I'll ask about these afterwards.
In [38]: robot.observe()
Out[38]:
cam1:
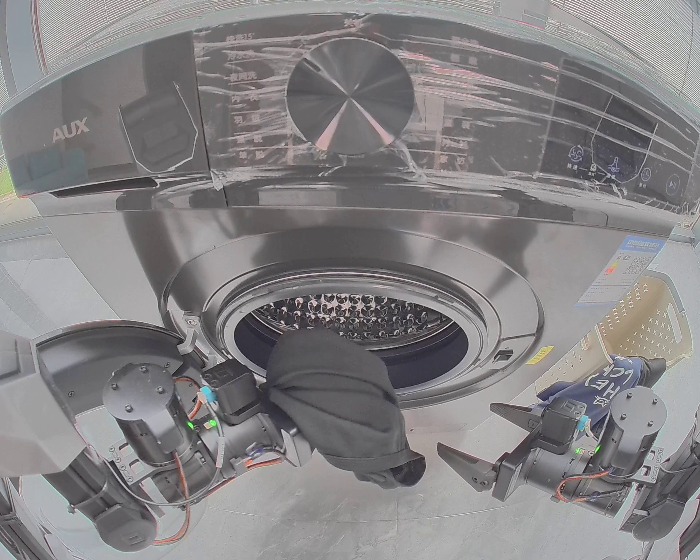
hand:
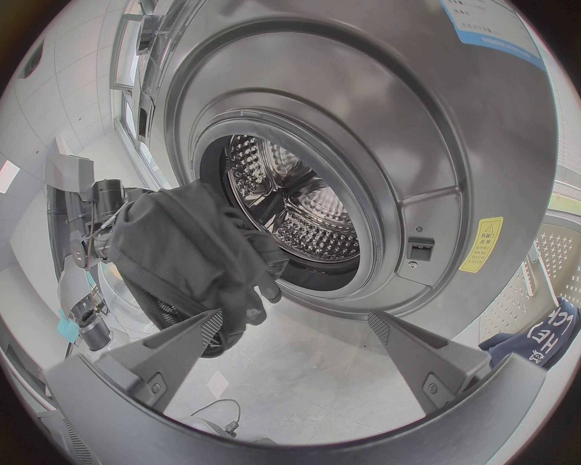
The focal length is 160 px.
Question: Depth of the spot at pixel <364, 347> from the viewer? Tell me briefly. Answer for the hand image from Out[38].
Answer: It's roughly 383 millimetres from the lens.

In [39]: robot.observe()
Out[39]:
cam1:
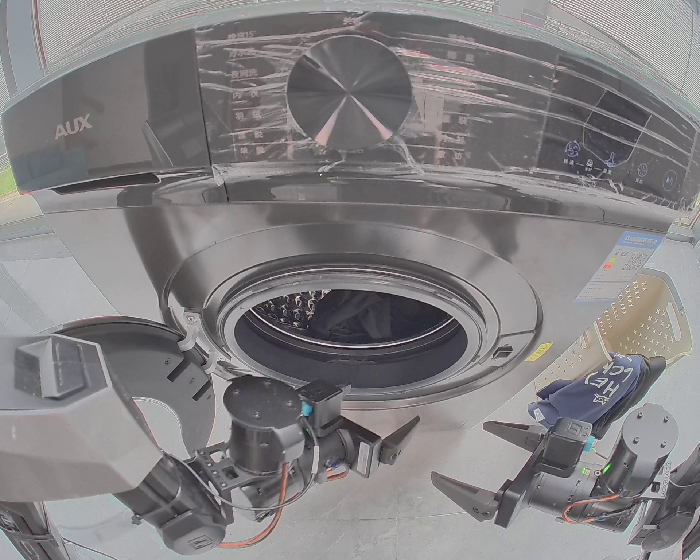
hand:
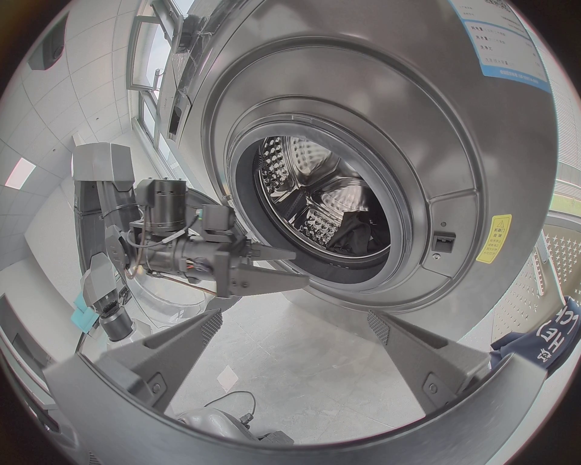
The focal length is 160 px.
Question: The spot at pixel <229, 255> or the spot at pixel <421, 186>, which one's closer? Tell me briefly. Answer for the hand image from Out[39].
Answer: Closer: the spot at pixel <421, 186>

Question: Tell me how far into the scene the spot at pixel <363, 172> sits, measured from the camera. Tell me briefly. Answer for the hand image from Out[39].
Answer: That's 125 millimetres.

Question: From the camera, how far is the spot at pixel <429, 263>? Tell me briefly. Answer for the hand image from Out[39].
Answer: 137 millimetres or so.

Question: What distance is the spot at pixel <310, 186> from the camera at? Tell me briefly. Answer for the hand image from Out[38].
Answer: 490 millimetres, roughly.

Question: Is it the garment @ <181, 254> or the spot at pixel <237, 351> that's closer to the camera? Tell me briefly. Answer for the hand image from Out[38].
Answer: I'd say the garment @ <181, 254>.

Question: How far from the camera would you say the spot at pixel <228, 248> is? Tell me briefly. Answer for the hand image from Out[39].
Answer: Estimated at 159 millimetres.

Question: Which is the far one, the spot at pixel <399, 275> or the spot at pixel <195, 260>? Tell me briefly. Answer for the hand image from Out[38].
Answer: It's the spot at pixel <399, 275>.

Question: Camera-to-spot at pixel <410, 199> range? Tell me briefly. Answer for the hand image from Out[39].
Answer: Somewhere near 115 millimetres.

